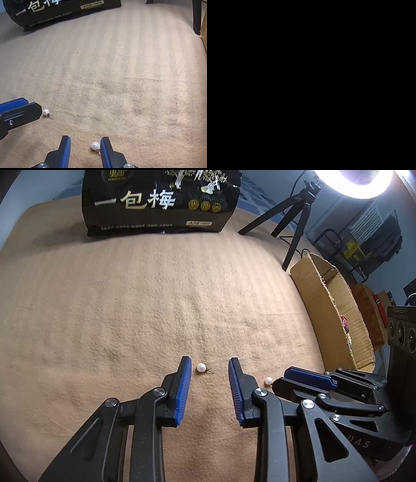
Input: What's farther from the viewpoint: the point at (155, 143) or the point at (51, 25)?
Output: The point at (51, 25).
Input: Determine whether the point at (28, 99) or the point at (30, 158) is closer to the camera.
Output: The point at (30, 158).
Input: Please compute the straight-line distance between the point at (28, 99) and the point at (146, 164). Give it in metres.
Output: 0.185 meters.
